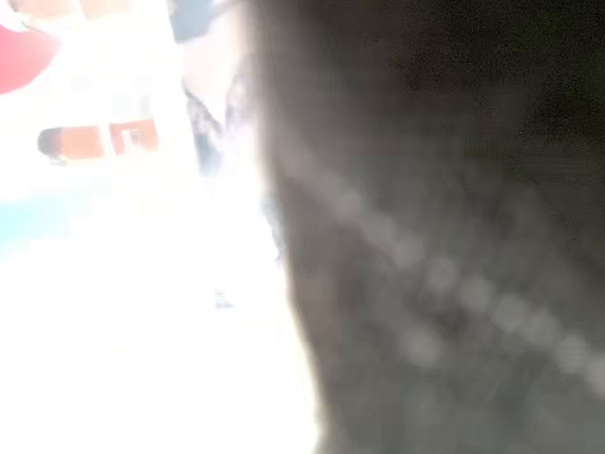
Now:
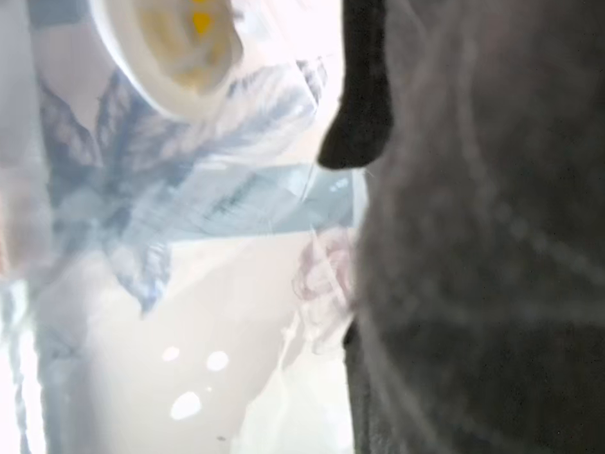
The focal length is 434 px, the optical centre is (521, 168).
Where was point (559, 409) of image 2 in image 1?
moved
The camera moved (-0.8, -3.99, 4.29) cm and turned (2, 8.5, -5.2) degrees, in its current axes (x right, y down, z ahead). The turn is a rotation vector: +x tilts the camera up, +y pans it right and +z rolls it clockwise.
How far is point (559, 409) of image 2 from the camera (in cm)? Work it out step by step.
Match in image 1: it moved, so can't triangulate
Depth: about 4.7 cm
